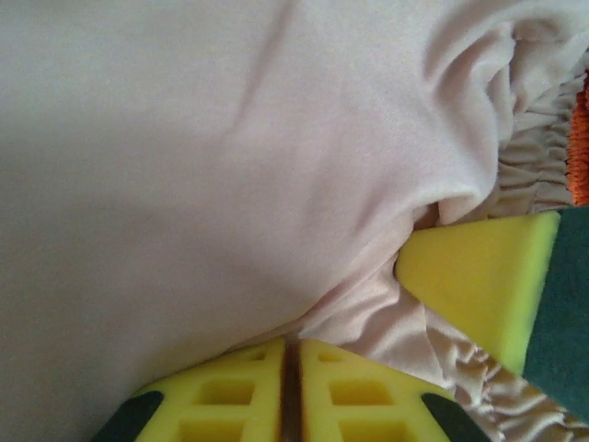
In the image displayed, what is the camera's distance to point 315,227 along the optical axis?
0.085 m

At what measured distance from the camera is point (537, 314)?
73mm

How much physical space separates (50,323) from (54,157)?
0.031 metres

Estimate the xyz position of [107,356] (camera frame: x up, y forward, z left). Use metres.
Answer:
(-0.025, 0.068, 0.034)

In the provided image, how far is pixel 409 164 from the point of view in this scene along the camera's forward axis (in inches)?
3.63

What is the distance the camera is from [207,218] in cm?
7.8

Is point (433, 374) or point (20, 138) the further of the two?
point (433, 374)

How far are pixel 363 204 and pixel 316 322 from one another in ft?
0.104

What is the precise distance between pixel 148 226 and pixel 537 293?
0.264ft

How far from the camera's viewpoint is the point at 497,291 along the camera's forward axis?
0.254 ft

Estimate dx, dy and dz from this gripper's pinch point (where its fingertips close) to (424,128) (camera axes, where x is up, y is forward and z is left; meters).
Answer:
(0.059, 0.002, -0.035)

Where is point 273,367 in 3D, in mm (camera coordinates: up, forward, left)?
(-29, 74, 3)

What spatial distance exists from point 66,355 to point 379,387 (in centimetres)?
5.9

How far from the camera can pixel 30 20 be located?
6.3cm

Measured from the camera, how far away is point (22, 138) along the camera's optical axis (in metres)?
0.063

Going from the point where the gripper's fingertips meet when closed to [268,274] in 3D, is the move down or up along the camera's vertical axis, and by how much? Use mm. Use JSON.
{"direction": "up", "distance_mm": 23}

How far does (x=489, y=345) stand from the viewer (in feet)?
0.252

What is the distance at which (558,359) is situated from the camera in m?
0.070

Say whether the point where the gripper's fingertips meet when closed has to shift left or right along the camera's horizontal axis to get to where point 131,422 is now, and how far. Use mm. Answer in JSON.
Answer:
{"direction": "left", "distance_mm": 25}

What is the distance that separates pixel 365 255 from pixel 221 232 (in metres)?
0.037

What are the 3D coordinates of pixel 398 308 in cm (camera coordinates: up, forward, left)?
(-2.4, 10.2, -3.1)

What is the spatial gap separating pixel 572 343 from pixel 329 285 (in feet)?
0.160

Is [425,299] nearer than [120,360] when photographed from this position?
No

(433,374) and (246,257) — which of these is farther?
(433,374)

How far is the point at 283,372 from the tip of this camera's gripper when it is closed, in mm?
18
